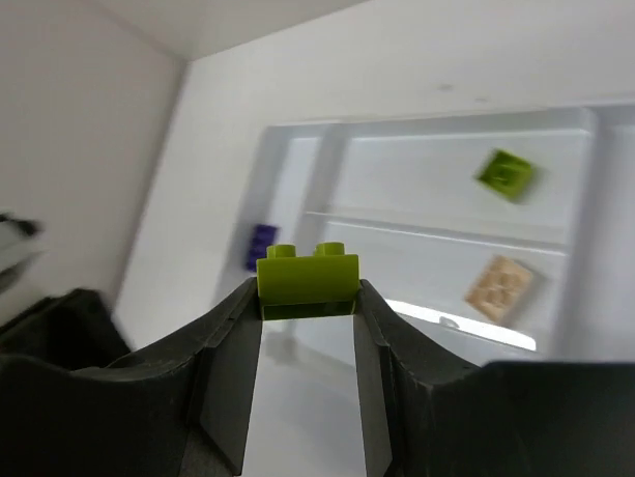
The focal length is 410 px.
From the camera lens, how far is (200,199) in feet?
2.169

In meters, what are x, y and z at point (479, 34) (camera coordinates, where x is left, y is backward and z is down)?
(-0.163, -0.402, -0.205)

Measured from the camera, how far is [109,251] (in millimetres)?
761

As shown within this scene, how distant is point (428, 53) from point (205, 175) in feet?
1.296

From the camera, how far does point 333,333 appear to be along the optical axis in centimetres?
42.3

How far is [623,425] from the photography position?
0.030 m

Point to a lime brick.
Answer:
(307, 276)

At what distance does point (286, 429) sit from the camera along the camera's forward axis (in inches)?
17.11

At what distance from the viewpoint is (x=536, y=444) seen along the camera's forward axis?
0.097 feet

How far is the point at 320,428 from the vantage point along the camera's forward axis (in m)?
0.407

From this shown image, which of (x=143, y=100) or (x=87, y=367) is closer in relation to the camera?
(x=87, y=367)

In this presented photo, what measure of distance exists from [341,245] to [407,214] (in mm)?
277

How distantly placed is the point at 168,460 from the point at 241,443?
4.7 centimetres

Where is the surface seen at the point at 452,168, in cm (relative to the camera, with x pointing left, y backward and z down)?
(-12.7, -38.1, -6.6)

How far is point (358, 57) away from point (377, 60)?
33mm

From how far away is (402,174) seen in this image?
41.6 cm

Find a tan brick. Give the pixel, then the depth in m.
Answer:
[499,287], 0.306 m

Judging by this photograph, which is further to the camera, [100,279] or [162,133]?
[162,133]

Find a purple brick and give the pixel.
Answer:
(261, 245)

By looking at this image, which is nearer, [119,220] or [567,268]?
[567,268]
